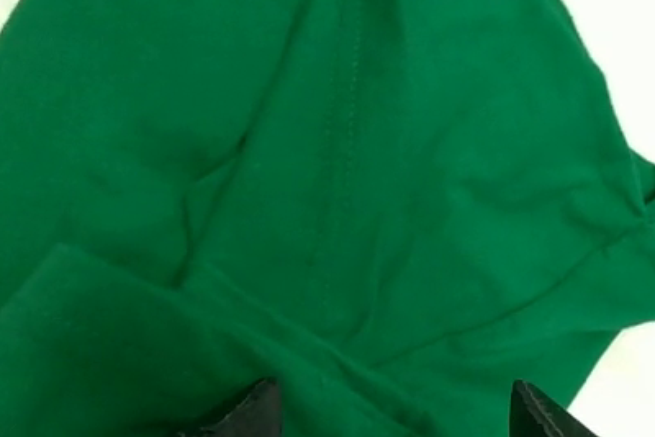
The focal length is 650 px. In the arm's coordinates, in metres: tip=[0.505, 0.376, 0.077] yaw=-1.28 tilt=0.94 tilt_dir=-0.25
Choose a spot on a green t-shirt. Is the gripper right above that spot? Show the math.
Green t-shirt: at (305, 172)
Going straight down, the gripper lands at: (325, 371)
Error right in the image ≈ -0.003 m
Error up in the image ≈ 0.054 m
Image right, in the arm's axes = (cos(yaw), sin(yaw)) = (cos(-1.28), sin(-1.28)) = (0.287, -0.958)
Image up, in the arm's axes = (-sin(yaw), cos(yaw)) = (0.958, 0.287)
Move = error right · image right + error up · image up = -0.003 · (0.287, -0.958) + 0.054 · (0.958, 0.287) = (0.051, 0.018) m
Goal = tip + move = (0.505, 0.376) + (0.051, 0.018) = (0.556, 0.394) m
Length of the move = √(0.051² + 0.018²) = 0.054 m
Lined up (within 0.02 m)? 0.054 ≥ 0.02, so no
